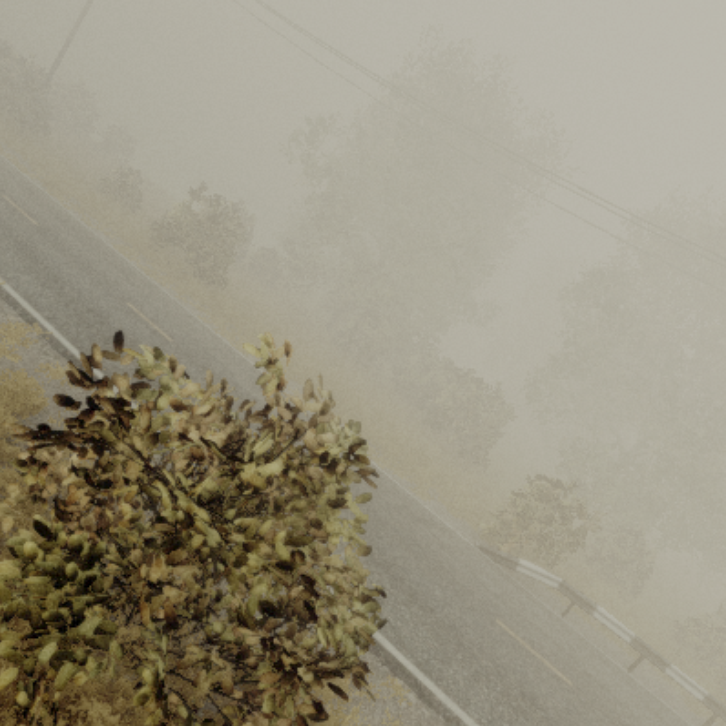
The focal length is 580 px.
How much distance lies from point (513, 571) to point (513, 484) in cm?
1153

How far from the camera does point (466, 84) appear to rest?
27.4m

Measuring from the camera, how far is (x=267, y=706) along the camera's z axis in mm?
3892

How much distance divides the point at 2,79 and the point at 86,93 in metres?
14.5

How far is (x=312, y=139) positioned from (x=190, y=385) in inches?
1098

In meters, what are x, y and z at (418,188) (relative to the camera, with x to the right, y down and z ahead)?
(2.71, -8.53, 29.57)

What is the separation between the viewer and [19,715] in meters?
4.47

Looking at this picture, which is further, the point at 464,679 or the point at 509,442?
the point at 509,442

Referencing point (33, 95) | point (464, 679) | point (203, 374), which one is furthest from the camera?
point (33, 95)

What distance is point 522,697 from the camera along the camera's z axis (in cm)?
948

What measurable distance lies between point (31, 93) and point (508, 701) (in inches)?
1328

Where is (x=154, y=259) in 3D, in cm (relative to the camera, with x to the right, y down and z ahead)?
(-826, -400, 2300)

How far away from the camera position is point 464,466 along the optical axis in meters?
24.3

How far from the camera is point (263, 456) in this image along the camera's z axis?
4.78m

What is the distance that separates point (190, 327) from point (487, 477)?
13152 millimetres

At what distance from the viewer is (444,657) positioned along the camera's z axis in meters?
9.15

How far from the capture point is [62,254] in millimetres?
15528

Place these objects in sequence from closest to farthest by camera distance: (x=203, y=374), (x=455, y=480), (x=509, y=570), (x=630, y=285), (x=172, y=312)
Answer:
1. (x=203, y=374)
2. (x=509, y=570)
3. (x=172, y=312)
4. (x=455, y=480)
5. (x=630, y=285)

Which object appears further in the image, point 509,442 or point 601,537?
point 509,442

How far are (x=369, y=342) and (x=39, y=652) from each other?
2572 cm

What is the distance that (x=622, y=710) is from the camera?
1144 cm

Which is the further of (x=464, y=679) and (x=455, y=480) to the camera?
(x=455, y=480)
